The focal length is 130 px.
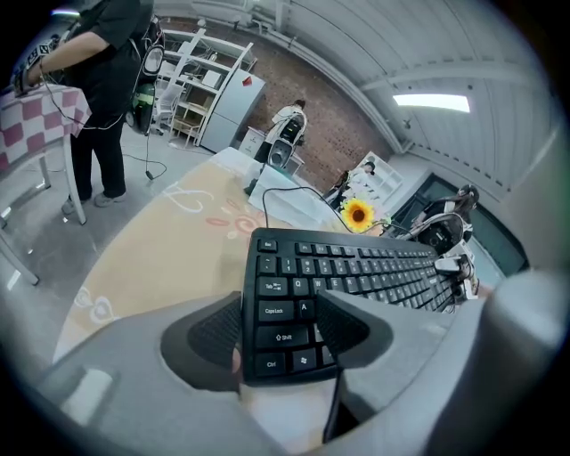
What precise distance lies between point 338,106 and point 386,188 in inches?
80.96

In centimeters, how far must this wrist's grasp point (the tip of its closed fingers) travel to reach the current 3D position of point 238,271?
5.9

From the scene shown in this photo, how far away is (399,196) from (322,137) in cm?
213.2

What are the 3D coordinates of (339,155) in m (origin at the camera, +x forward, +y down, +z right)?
(2.864, -1.676, 1.413)

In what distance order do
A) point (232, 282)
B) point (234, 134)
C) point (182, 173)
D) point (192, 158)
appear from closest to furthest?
point (232, 282)
point (182, 173)
point (192, 158)
point (234, 134)

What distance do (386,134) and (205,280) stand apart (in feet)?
13.033

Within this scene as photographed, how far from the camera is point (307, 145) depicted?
8.962 feet

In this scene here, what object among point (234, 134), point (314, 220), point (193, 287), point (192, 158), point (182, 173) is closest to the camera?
point (193, 287)

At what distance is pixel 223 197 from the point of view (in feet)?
0.684

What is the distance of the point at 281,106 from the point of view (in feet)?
7.237

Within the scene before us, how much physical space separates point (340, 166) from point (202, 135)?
121.21 inches

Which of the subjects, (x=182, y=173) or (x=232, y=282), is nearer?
(x=232, y=282)

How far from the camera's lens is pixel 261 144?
7.224 feet

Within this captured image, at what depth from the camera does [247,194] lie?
0.260 m

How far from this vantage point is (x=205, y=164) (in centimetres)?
24.7

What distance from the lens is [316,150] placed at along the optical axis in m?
2.808

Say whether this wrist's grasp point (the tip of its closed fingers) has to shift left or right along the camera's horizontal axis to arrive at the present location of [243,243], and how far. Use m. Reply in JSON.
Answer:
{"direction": "left", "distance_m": 0.055}

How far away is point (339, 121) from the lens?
2.389 m

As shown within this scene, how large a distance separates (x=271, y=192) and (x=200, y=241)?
0.155 meters

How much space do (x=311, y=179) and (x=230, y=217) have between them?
11.036 ft

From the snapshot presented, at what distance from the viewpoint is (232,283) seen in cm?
12.3

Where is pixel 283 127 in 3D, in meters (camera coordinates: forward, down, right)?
(1.713, -1.421, 0.046)

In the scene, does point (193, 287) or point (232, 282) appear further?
point (232, 282)

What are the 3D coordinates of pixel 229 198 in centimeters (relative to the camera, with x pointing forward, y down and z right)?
(21.5, -4.6, -8.5)

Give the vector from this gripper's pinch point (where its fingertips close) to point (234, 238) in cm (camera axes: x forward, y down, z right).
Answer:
(5.5, -3.7, -6.6)

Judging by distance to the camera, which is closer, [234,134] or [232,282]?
[232,282]
